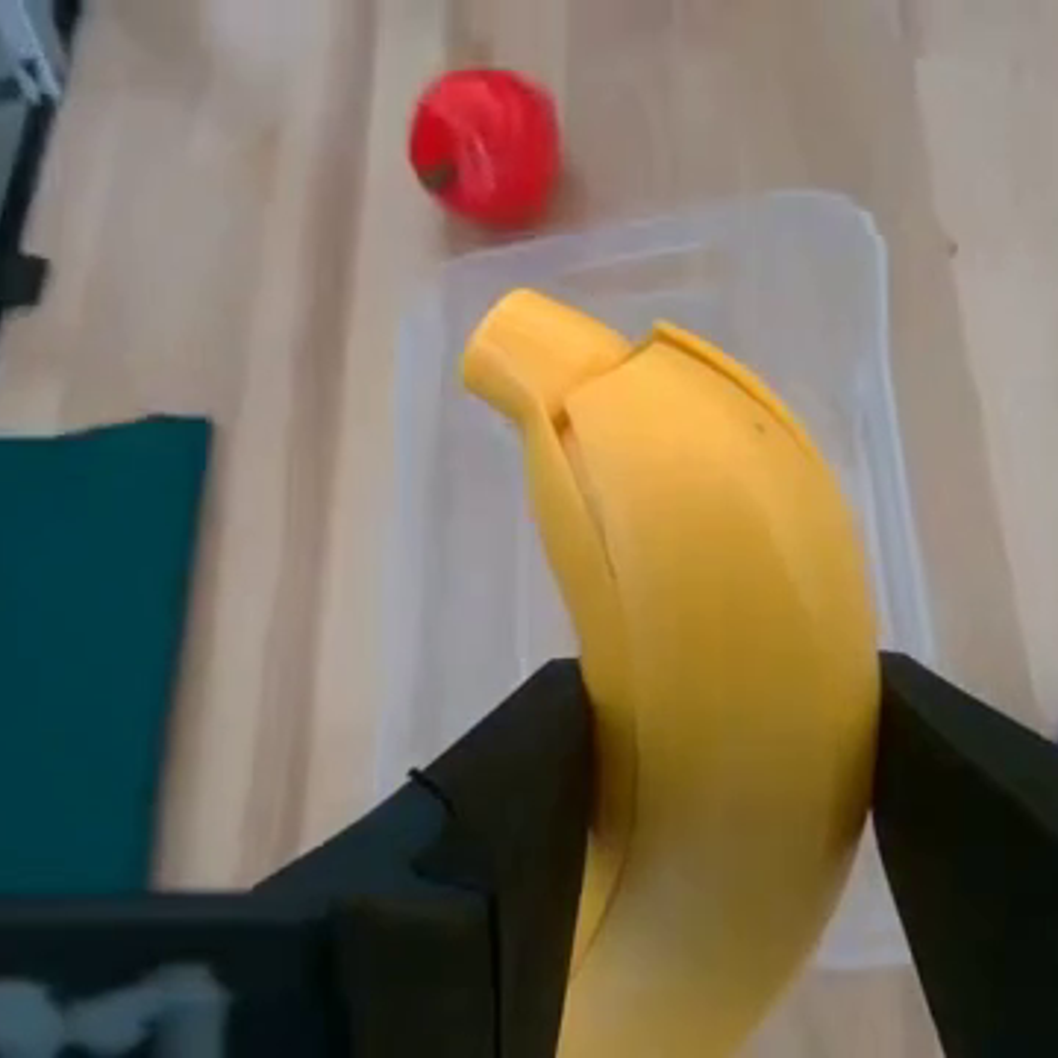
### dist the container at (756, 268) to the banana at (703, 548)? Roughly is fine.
I get 284 mm.

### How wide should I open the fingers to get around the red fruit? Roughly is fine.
I'd estimate 55 mm.

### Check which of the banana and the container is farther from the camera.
The container, it's more distant.

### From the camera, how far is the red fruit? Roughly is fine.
That's 350 mm.

